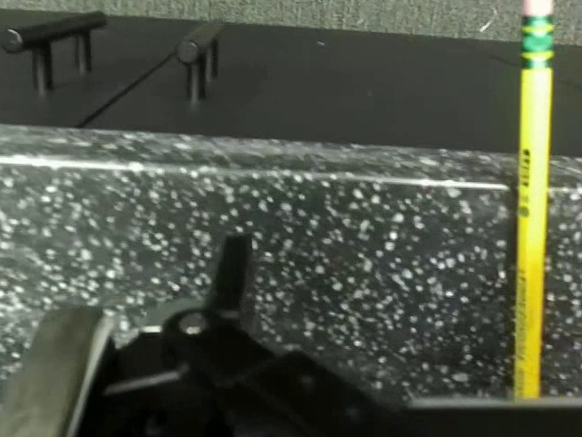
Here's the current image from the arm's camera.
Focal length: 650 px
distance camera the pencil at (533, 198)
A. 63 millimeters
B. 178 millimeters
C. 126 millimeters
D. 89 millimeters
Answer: B
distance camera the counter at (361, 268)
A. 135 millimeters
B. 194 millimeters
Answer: B
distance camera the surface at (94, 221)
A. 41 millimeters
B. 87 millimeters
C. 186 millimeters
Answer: C
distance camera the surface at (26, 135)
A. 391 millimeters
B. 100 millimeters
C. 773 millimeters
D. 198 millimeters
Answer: D
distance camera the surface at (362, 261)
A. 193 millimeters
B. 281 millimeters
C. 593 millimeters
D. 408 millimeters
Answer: A
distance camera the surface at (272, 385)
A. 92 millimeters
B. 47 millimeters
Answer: A
